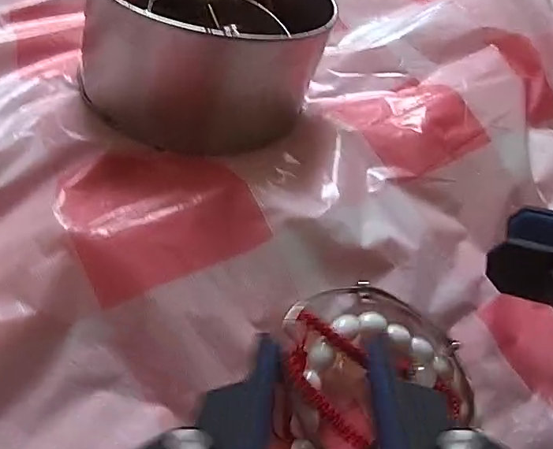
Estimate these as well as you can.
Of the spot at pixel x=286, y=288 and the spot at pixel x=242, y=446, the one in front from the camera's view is the spot at pixel x=242, y=446.
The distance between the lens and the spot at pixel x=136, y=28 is 140 millimeters.
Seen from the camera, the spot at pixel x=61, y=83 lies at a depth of 170 millimeters.
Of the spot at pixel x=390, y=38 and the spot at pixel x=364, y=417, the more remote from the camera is the spot at pixel x=390, y=38.
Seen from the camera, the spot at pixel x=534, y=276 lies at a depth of 127 millimeters.
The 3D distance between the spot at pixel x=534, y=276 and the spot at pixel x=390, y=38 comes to 151 millimeters.
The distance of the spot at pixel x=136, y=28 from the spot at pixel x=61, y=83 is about 50 millimeters.
